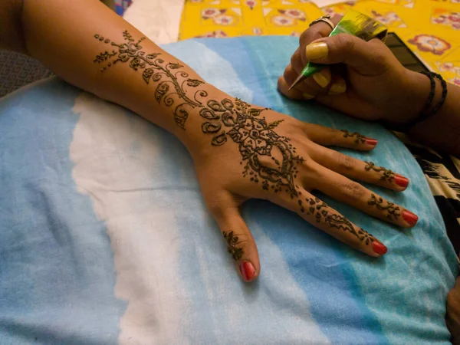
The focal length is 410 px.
viewer distance to the black bracelet: 32.3 cm.
